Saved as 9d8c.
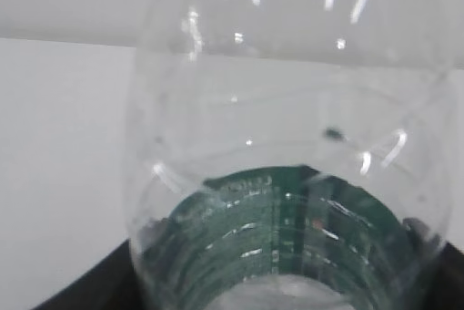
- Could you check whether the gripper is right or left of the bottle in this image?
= left
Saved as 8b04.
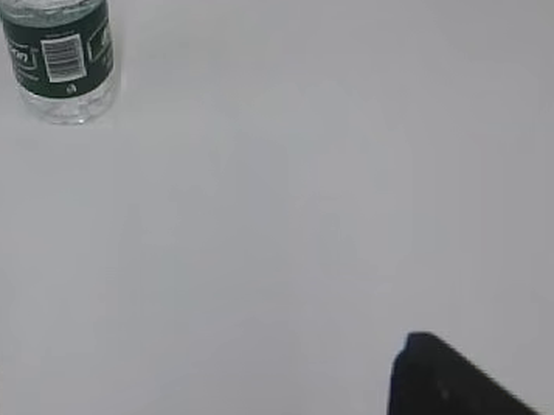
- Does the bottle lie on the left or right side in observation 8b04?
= left
